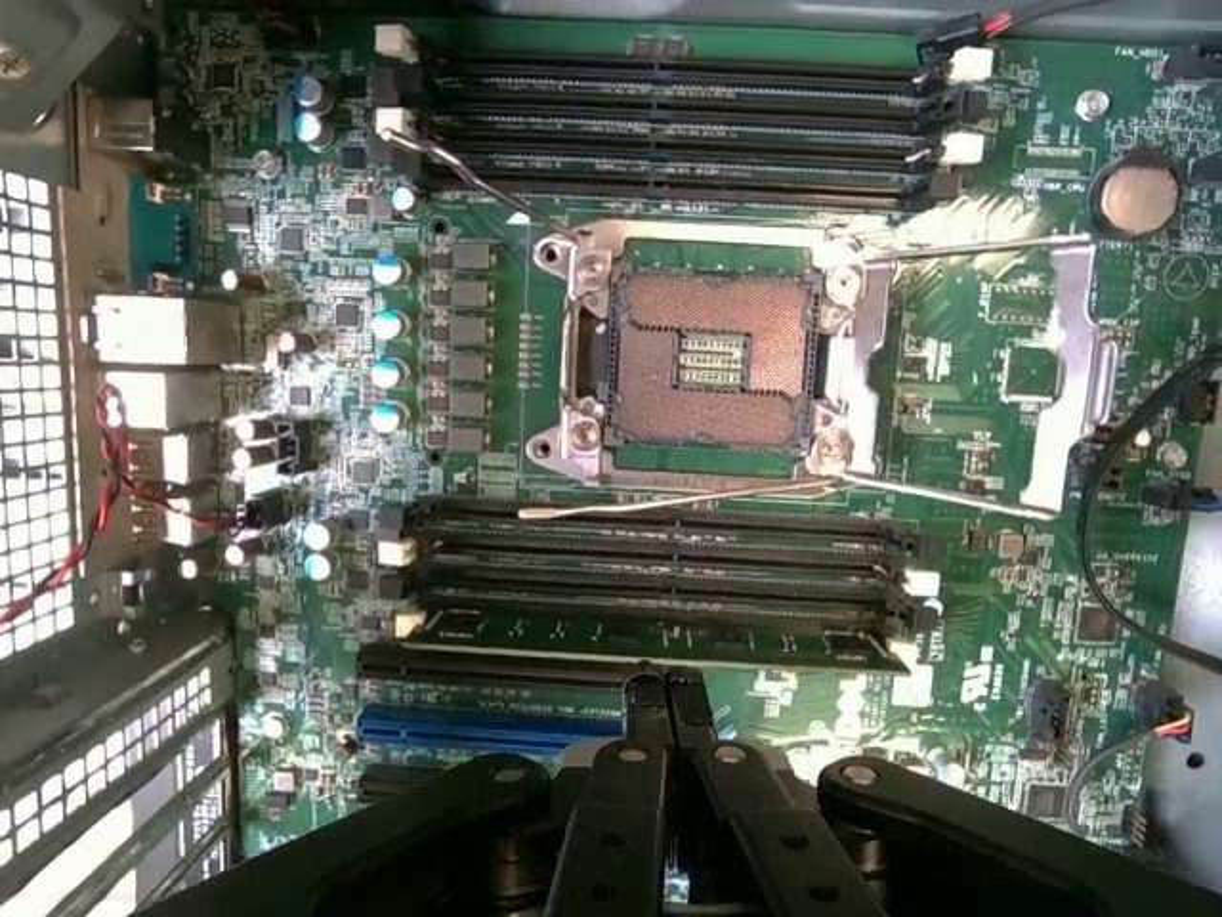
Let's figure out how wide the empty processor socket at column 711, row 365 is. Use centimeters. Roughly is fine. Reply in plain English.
The width of the empty processor socket at column 711, row 365 is 6 centimeters.
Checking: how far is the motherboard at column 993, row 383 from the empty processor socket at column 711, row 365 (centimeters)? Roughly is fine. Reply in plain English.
The distance of the motherboard at column 993, row 383 from the empty processor socket at column 711, row 365 is about 8 centimeters.
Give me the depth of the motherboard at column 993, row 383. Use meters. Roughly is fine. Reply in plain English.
The motherboard at column 993, row 383 lies at roughly 0.21 meters from the camera.
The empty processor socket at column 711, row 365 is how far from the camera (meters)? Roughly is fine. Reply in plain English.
In this image, the depth of the empty processor socket at column 711, row 365 is roughly 0.21 meters.
